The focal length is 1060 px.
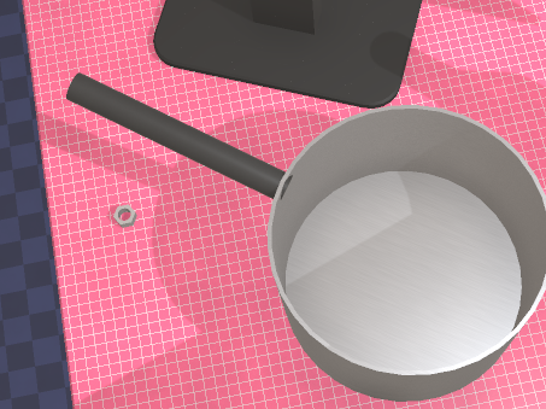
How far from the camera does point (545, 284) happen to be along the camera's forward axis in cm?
71.8

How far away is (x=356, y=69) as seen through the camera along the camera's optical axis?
904 millimetres

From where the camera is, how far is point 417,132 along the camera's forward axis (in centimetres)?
80.6

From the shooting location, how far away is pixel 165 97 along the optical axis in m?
0.919

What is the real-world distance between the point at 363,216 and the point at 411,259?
54 millimetres

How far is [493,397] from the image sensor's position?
31.77 inches

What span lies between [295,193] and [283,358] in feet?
0.436

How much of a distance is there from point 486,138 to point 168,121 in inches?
9.11

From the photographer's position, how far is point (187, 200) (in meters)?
0.883

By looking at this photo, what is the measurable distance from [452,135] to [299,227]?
0.148 metres

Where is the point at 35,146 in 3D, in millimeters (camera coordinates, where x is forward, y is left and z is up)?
(1764, 393, 96)

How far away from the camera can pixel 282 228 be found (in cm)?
80.1

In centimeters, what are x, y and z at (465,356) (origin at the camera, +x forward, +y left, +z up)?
(81.6, -15.0, -11.8)

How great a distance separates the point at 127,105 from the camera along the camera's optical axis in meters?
0.764
